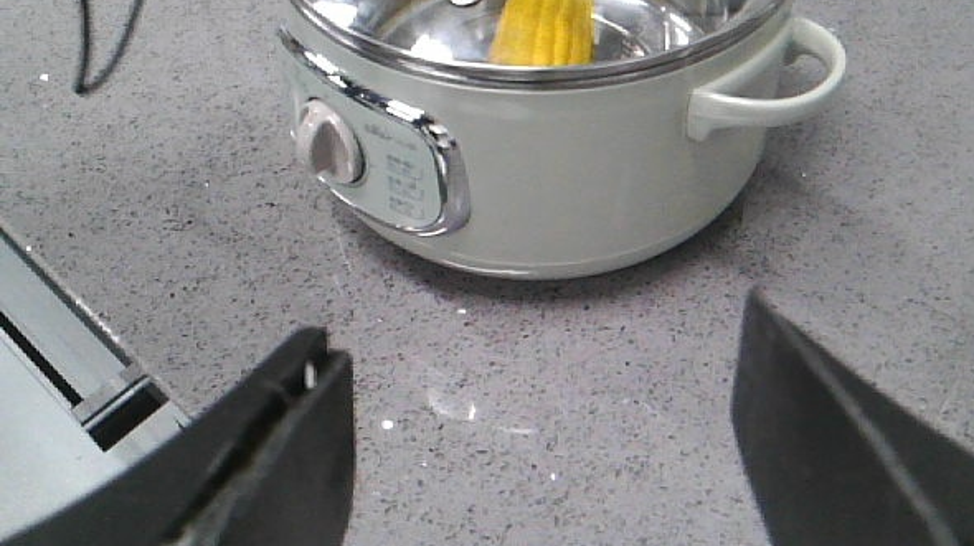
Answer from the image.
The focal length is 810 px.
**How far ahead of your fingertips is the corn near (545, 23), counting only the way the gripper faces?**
0.293 meters

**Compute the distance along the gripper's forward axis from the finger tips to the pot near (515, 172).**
0.201 meters

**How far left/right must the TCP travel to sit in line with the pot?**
0.007 meters left

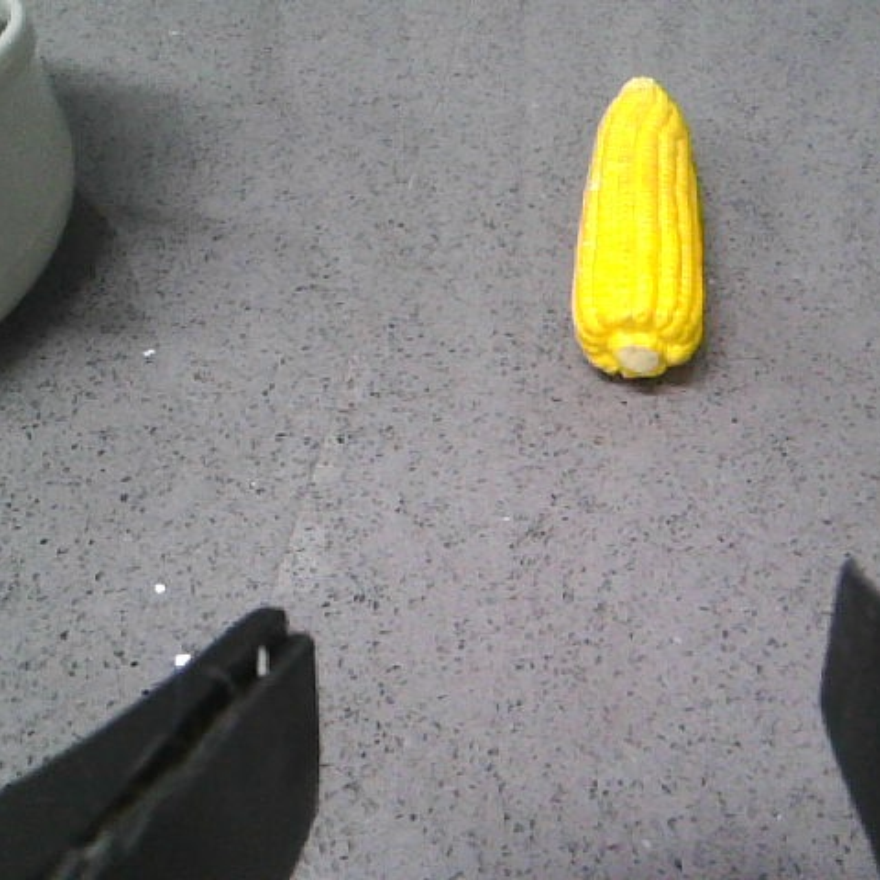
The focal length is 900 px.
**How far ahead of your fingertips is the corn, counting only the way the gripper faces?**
0.245 meters

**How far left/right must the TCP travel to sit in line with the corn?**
0.031 meters right

